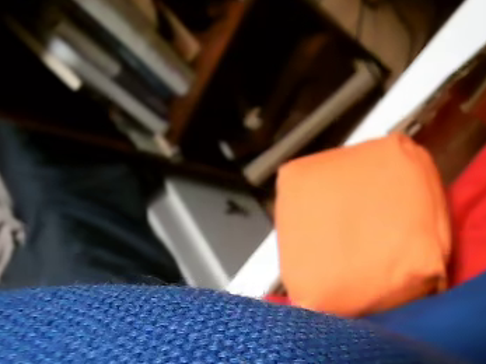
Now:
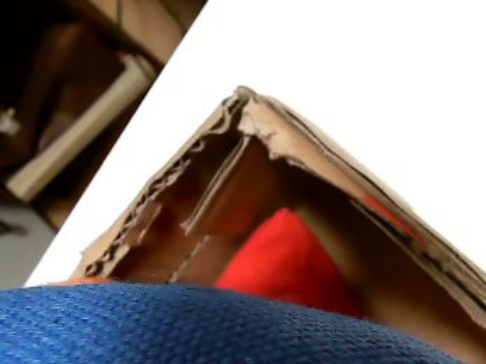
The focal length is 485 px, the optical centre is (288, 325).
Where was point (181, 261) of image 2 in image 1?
[453, 141]
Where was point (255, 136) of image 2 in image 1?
out of view
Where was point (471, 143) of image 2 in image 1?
out of view
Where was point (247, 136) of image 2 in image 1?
out of view
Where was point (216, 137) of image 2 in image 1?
out of view
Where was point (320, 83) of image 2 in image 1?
out of view
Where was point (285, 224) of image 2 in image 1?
out of view
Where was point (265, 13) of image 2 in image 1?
out of view
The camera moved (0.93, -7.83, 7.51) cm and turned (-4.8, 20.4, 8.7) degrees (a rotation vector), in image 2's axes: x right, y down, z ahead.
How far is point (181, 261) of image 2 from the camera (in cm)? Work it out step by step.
Match in image 1: (453, 141)
Lens distortion: small
With the camera's turn undone = (453, 141) rotated by (4.8, -20.4, -8.7) degrees = (245, 92)
Disparity in y = 92 - 261 = -169 px
Pixels from centre = 92 - 325 = -233 px
Depth = (focal length × move down - pixels from centre × move ahead) / disparity = (485 × (-7.83) - (-233) × 7.51) / (-169) = (-3797.55 - (-1749.83)) / (-169) = -2047.72 / (-169) = 12.1 cm
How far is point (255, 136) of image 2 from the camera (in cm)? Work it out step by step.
Match in image 1: out of view, so can't triangulate
Depth ≈ 9.2 cm
